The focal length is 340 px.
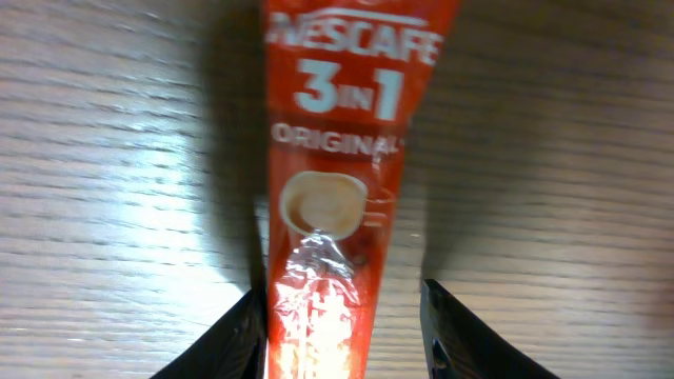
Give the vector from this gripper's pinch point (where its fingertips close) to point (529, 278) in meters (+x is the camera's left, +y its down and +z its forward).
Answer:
(-0.060, -0.007, 0.008)

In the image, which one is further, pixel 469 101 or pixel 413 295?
pixel 413 295

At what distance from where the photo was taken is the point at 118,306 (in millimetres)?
91

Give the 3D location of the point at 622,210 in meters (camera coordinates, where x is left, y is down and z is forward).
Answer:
(-0.081, 0.006, 0.094)

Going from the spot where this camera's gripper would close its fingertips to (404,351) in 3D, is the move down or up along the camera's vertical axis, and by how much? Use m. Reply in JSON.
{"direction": "down", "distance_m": 0.019}

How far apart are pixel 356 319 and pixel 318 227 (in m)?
0.028

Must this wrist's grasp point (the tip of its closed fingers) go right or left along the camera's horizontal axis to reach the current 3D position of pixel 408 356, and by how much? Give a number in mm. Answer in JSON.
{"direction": "right", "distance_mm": 25}

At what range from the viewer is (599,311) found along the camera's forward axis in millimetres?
114

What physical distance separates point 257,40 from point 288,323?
0.205 ft

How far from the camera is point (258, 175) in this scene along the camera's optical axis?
0.078 meters

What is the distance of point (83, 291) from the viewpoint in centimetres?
8.8

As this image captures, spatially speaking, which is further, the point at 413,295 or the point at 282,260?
the point at 413,295

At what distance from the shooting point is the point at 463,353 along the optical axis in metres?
0.063

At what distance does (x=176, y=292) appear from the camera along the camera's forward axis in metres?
0.091

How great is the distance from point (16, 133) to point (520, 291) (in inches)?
5.29

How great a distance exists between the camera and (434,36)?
0.064m

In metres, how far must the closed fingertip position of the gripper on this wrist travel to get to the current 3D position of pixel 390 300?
0.018

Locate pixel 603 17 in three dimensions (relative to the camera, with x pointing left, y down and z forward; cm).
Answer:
(-5.5, -3.5, 6.9)

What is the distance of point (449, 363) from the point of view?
0.077m

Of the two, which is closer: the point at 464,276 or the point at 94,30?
the point at 94,30

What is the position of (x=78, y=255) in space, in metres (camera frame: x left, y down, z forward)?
(0.062, 0.016, 0.083)

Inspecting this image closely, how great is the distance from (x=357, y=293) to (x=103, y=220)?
6.1 centimetres

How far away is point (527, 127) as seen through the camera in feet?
0.261

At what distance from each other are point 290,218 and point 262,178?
0.014m

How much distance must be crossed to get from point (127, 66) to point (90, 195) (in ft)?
0.102
